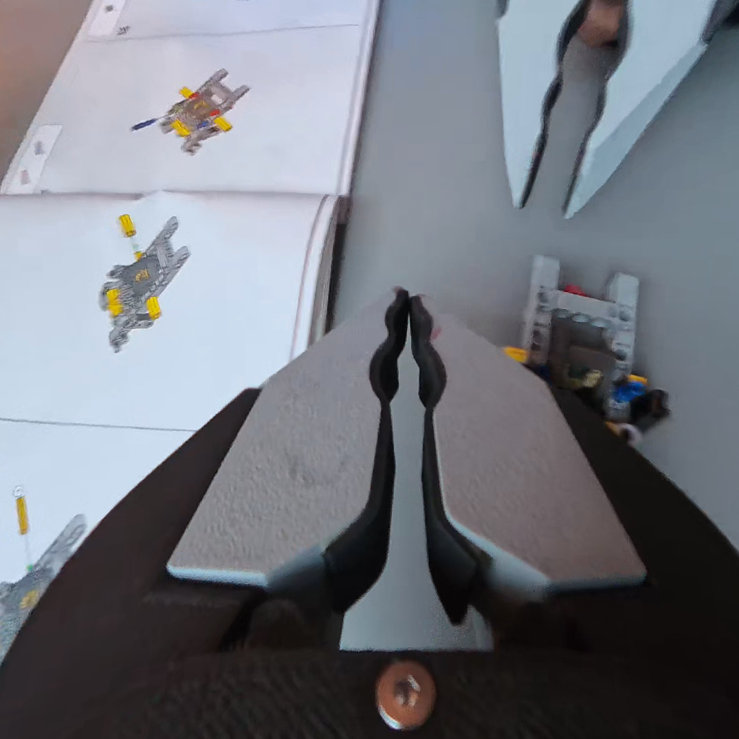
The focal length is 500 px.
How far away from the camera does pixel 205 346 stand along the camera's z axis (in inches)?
8.60

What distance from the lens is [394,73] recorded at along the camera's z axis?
274mm

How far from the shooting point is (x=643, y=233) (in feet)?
0.69

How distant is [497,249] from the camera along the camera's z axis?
221 millimetres

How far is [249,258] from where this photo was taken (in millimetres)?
225

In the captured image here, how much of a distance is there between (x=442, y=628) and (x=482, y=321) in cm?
11.6

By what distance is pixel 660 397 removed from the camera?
0.540 ft

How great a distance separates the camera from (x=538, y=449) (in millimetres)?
82

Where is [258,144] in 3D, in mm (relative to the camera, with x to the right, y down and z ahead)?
(-58, -119, 265)

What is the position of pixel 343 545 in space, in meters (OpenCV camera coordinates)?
(-0.003, 0.024, 0.071)

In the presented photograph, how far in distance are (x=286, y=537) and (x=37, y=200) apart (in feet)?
0.87

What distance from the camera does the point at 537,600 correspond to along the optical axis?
0.06 metres

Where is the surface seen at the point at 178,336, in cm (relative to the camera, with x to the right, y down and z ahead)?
(-8.1, -1.5, 22.3)

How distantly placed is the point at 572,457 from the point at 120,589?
66mm

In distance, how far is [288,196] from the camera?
0.24 metres
